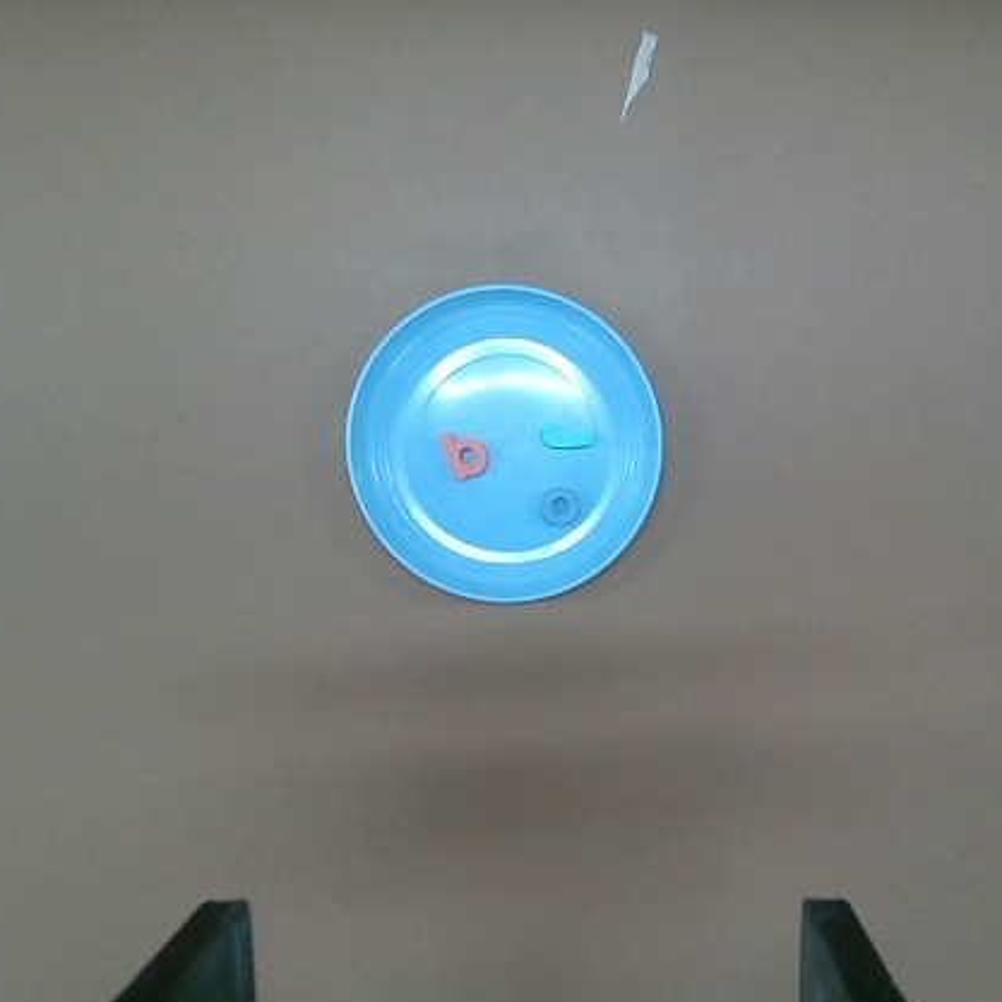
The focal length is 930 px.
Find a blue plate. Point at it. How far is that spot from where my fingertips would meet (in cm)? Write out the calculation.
Where the fingertips would meet: pixel (530, 919), depth ≈ 16.4 cm
Blue plate: pixel (464, 525), depth ≈ 60.3 cm
Ahead = object depth − fingertip depth = 60.3 − 16.4 = 43.9 cm
Right of the fingertips ≈ -7.0 cm
Down from the fingertips ≈ -9.0 cm
Distance = √(ahead² + right² + down²) = √(43.9² + (-7.0)² + (-9.0)²) = 45.4 cm
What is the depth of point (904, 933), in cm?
66.2
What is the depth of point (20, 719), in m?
0.62
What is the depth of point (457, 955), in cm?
65.1
